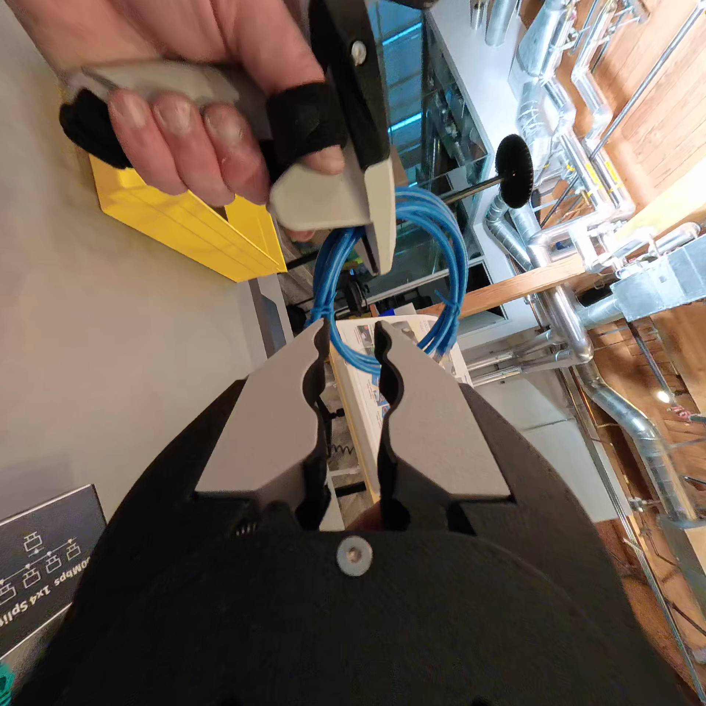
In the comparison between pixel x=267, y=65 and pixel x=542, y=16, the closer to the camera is pixel x=267, y=65.
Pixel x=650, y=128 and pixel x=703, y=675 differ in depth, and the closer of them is pixel x=650, y=128.
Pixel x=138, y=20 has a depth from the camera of 0.11 m.
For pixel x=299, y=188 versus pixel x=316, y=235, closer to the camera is pixel x=299, y=188.
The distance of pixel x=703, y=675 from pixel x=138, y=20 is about 6.71 m.
